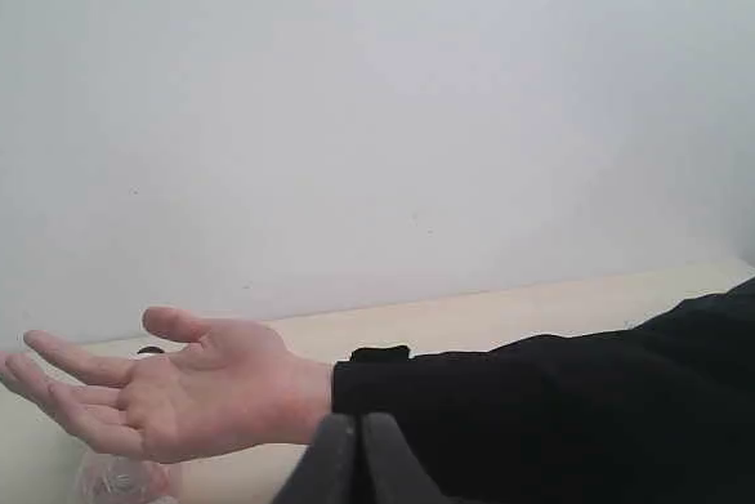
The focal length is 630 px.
**Would you say the sleeve at pixel (562,413) is left or right of the gripper?**
The answer is right.

**how far forward must the claw go to be level with the sleeve at pixel (562,413)
(in inches) Round it.**
Around 7 in forward.

